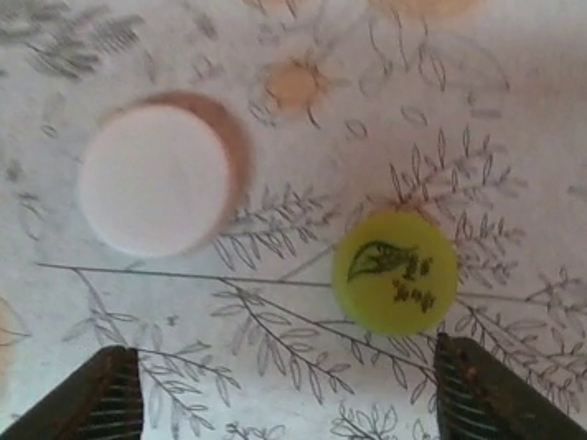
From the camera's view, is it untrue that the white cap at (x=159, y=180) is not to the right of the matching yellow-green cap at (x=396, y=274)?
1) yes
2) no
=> 2)
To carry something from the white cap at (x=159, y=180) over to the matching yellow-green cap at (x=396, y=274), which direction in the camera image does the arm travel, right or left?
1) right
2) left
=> 1)
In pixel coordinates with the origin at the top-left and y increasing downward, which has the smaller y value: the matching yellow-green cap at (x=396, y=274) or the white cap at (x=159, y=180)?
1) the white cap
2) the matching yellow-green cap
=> 1)
